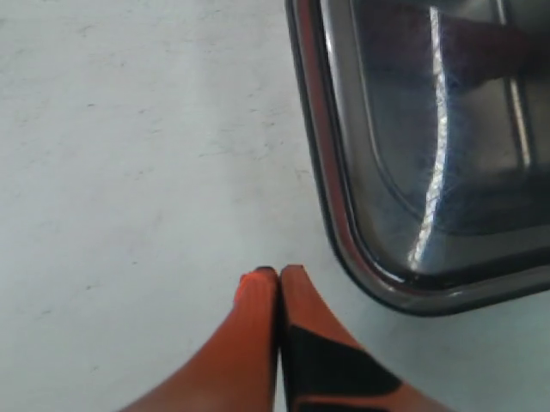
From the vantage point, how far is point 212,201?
19.6 centimetres

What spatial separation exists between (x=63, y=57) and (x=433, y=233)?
0.194 m

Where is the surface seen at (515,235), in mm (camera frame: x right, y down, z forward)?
(127, 26, 226)

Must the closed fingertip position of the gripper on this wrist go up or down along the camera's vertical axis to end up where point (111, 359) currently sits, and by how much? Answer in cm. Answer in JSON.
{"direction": "down", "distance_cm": 4.2}

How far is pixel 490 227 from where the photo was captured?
22.3cm

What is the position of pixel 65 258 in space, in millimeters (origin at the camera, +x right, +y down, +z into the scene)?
(-88, 31, 181)

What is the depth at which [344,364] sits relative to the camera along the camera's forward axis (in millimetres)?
71

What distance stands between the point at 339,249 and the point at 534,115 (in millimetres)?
129

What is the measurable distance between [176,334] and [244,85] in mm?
119

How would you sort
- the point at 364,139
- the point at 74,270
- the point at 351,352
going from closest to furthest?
the point at 351,352 → the point at 74,270 → the point at 364,139

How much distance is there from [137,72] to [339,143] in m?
0.100

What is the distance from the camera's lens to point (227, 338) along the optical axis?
8.0cm

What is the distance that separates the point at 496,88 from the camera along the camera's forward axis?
0.757 ft

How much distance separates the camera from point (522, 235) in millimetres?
227

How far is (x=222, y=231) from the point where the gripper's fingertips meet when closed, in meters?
0.081

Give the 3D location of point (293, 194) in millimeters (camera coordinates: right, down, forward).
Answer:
(9, 4, 204)

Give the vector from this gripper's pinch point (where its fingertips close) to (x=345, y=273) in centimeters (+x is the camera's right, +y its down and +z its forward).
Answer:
(3.3, 1.0, 8.7)

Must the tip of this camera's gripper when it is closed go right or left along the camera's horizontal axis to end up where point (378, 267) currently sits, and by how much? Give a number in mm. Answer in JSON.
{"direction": "right", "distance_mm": 50}

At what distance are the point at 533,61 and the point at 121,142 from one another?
0.211 m

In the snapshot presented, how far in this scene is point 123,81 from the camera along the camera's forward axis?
0.192 m

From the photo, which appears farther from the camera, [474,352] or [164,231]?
[474,352]

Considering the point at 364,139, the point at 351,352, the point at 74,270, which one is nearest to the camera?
the point at 351,352

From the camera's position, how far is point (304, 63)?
0.687 ft

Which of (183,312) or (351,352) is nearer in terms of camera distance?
(351,352)

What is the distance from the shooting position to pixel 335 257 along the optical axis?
0.206 m

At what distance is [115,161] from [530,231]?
0.213m

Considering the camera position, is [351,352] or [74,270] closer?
[351,352]
